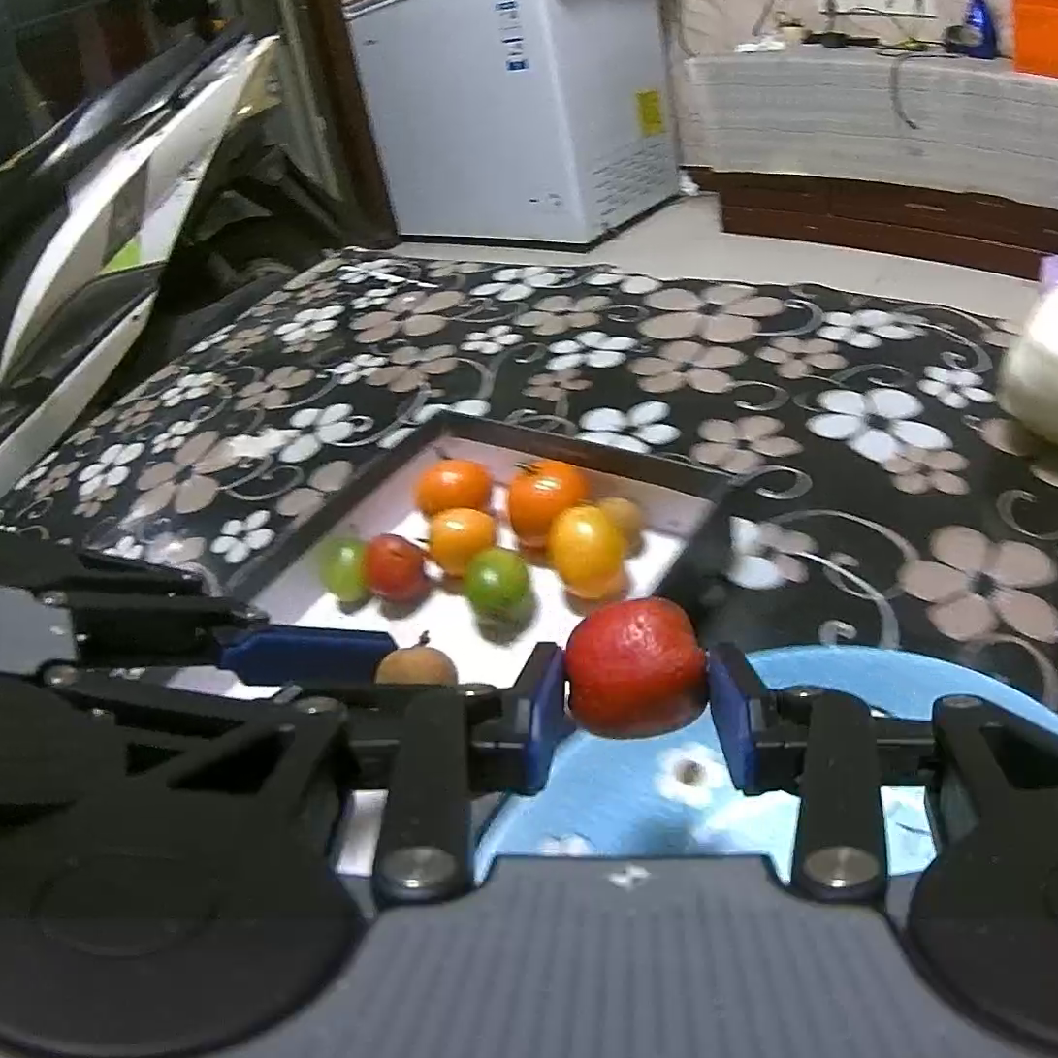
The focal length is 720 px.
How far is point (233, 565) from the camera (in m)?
0.369
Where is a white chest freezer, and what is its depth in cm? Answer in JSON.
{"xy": [515, 90], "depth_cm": 171.3}
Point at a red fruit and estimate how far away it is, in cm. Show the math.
Position in the image: (633, 659)
Endpoints: (630, 600), (642, 736)
Span in the image = sqrt((642 - 630)^2 + (736 - 600)^2) = 137 px
Physical span: about 2.8 cm
Distance from the camera = focal length * physical span / span in the image = 720 * 2.8 / 137 = 14.7 cm
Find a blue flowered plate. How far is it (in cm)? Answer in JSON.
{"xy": [660, 795], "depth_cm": 22.3}
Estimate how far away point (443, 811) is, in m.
0.066
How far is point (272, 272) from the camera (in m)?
1.311
